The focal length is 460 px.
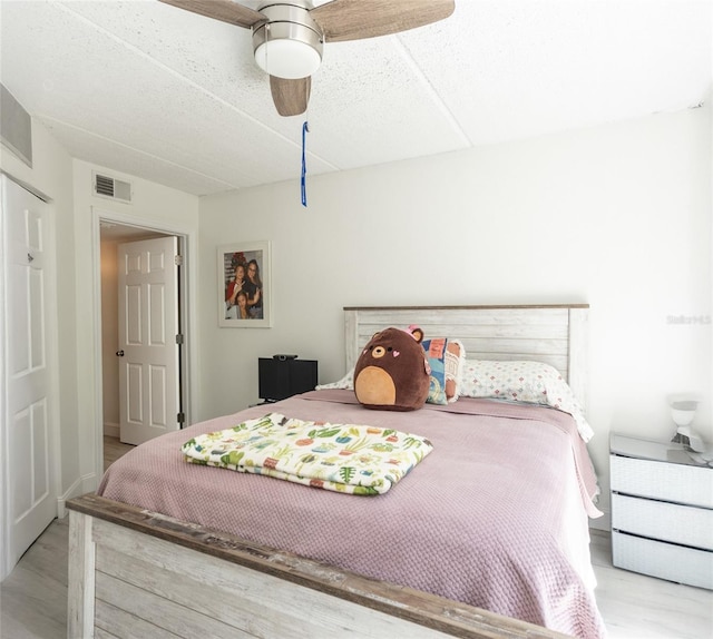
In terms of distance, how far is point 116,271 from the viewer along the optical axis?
188 inches

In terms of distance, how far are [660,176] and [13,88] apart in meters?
3.31

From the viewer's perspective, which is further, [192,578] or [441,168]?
[441,168]

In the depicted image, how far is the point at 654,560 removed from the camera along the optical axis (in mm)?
2180

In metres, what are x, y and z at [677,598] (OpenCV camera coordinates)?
(1.43, 1.25, 2.03)

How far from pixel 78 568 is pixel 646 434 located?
9.03ft

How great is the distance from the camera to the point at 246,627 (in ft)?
4.09

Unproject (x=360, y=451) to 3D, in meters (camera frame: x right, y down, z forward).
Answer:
(0.01, 0.44, 1.51)

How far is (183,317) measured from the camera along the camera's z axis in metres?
4.16

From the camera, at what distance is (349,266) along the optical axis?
3.45 metres

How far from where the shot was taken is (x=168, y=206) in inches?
152

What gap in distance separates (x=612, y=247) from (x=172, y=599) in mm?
2672

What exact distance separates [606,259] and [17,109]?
3.22 meters

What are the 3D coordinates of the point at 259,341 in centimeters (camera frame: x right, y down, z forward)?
(-83, 19, 388)

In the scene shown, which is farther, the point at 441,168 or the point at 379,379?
the point at 441,168

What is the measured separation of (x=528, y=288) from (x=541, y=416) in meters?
0.96

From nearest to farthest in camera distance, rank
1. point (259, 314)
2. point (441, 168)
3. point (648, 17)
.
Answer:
point (648, 17) → point (441, 168) → point (259, 314)

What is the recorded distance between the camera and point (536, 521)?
1.13 metres

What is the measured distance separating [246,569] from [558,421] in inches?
60.4

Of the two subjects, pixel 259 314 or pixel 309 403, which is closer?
pixel 309 403

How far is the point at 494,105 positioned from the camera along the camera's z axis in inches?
93.4

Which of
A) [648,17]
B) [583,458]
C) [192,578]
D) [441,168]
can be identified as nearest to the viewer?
[192,578]

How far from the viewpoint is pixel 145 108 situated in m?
2.37
